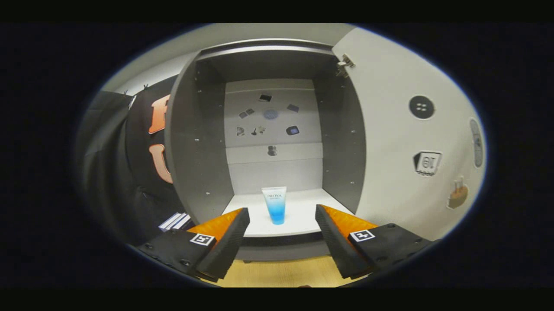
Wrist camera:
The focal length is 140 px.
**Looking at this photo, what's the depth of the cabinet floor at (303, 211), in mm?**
388 mm or so.

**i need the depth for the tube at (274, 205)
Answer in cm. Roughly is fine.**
It's roughly 30 cm from the lens.

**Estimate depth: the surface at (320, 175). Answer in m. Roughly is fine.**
It's 0.54 m away.

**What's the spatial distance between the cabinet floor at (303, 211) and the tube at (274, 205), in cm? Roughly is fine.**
Around 13 cm, point to point.

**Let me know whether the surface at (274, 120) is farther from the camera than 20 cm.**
yes

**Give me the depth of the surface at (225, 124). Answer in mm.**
I'd say 494 mm.

